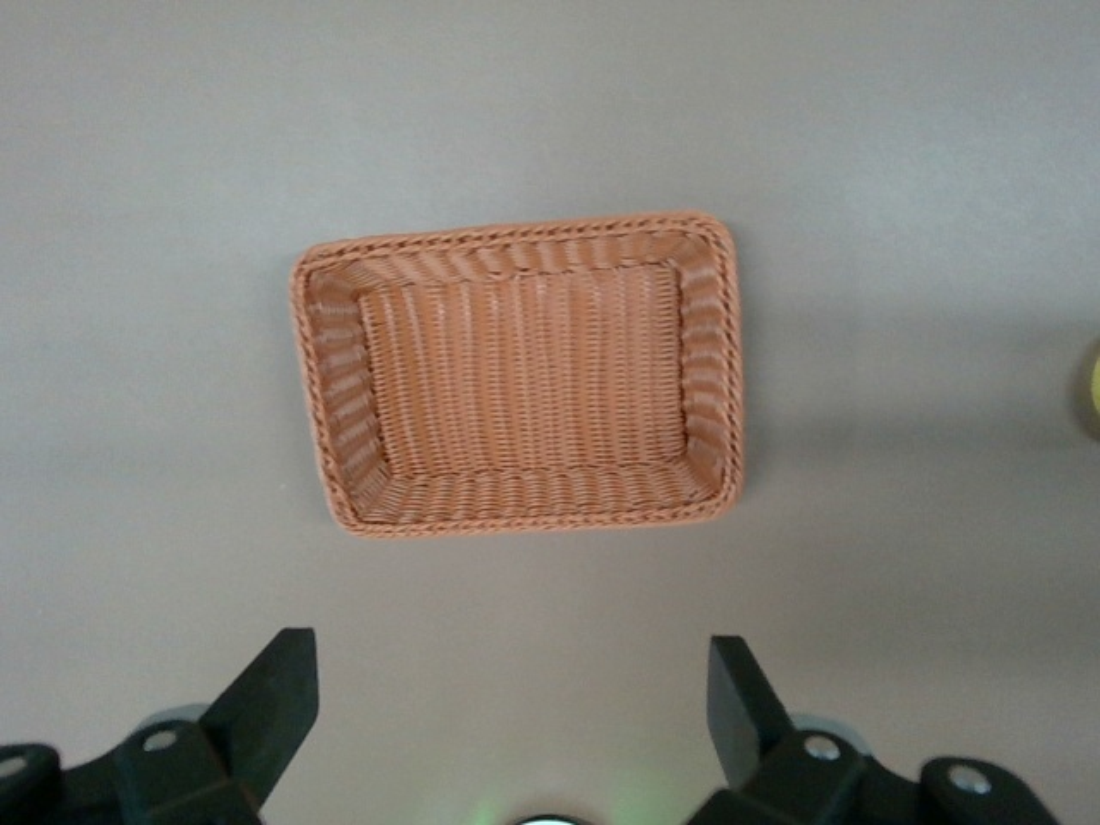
(1) Sanity check: how long is the brown basket really?
Solution: 13.7 in
